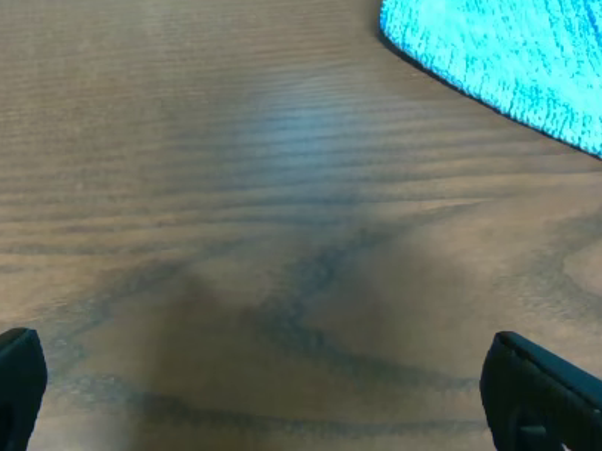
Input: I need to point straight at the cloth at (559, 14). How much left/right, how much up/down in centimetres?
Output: 16.3 centimetres to the right, 4.2 centimetres up
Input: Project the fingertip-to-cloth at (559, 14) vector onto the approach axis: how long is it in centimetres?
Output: 20.1 centimetres
